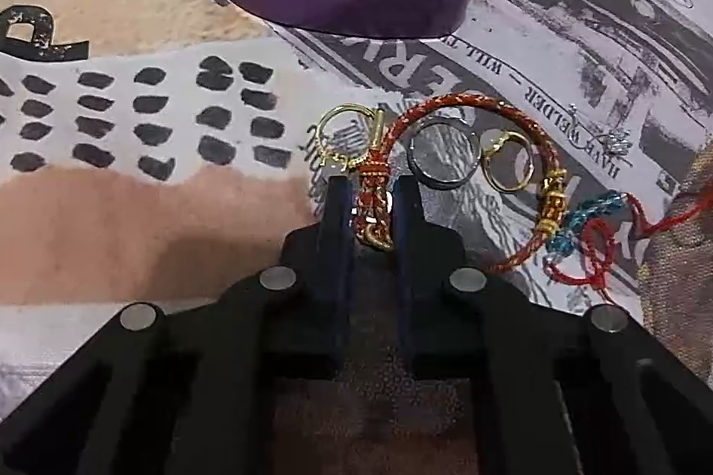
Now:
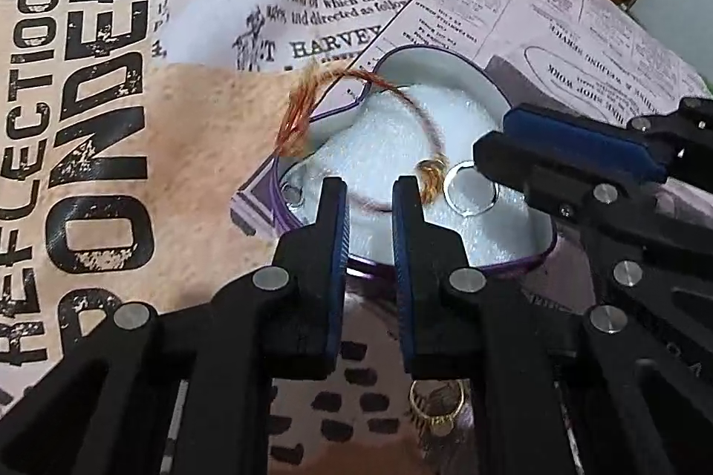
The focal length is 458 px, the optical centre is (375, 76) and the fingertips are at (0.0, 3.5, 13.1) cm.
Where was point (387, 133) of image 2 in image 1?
out of view
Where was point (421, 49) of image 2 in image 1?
out of view
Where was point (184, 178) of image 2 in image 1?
out of view
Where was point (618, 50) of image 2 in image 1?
out of view
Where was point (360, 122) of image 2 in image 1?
out of view
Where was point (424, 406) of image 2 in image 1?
[326, 146]
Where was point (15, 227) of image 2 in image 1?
out of view
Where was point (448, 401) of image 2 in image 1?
[354, 145]
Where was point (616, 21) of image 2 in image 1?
out of view
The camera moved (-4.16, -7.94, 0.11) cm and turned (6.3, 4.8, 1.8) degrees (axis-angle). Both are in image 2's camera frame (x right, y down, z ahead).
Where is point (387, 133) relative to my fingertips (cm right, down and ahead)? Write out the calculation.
Match in image 1: out of view, so can't triangulate
Depth: about 17.3 cm
Right of the camera = (x - centre x) * depth / focal length = (387 - 375) * 17.3 / 458 = 0.5 cm
Down from the camera = (y - centre y) * depth / focal length = (133 - 76) * 17.3 / 458 = 2.2 cm
Offset = (right, down, depth) - fingertips = (0.5, 2.2, 17.3) - (0.0, 3.5, 13.1) = (0.5, -1.3, 4.2) cm
Between the fingers? no
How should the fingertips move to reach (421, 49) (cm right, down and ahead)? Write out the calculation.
Match in image 1: out of view, so can't triangulate
Depth: about 19.0 cm
Right of the camera = (x - centre x) * depth / focal length = (421 - 375) * 19.0 / 458 = 1.9 cm
Down from the camera = (y - centre y) * depth / focal length = (49 - 76) * 19.0 / 458 = -1.1 cm
Offset = (right, down, depth) - fingertips = (1.9, -1.1, 19.0) - (0.0, 3.5, 13.1) = (1.9, -4.6, 5.9) cm
Between the fingers? no
